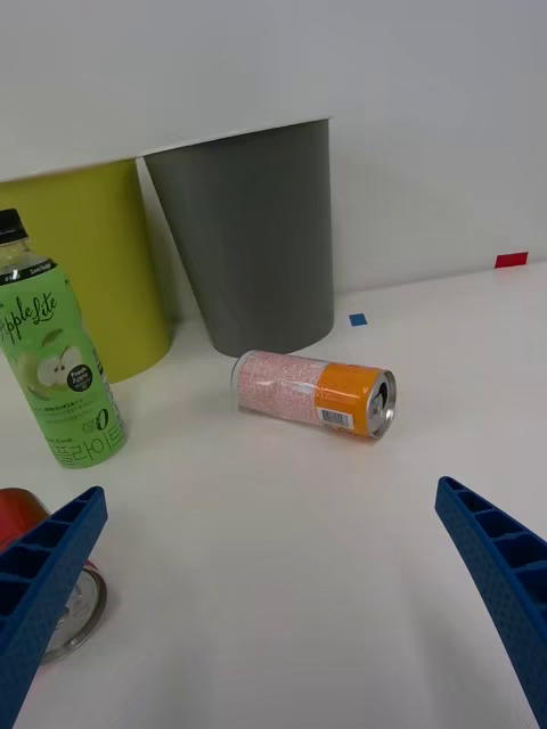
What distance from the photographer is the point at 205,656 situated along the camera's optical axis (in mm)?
219

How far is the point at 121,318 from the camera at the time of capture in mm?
493

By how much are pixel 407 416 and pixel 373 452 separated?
54mm

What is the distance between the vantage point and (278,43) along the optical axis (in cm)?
49.4

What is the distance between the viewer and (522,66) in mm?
517

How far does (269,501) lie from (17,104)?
0.526 m

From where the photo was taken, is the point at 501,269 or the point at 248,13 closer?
the point at 248,13

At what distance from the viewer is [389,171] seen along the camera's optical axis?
568mm

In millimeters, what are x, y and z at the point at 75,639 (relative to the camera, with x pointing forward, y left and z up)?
(233, 104, -145)

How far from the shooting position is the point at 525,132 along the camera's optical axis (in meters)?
0.553

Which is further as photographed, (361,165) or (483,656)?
(361,165)

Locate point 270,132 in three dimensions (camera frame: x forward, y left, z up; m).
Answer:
(0.389, 0.001, 0.204)

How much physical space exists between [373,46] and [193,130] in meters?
0.225

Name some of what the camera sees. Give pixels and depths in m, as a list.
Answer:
- green bottle (58, 359): 0.335 m
- pink can (313, 393): 0.348 m
- red can (18, 515): 0.268 m

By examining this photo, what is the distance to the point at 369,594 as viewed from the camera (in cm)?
23.4

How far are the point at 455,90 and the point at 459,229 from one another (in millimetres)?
169

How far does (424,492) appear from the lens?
0.290 meters

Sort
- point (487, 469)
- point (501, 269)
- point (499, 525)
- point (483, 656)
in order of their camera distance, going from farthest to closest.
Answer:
1. point (501, 269)
2. point (487, 469)
3. point (483, 656)
4. point (499, 525)
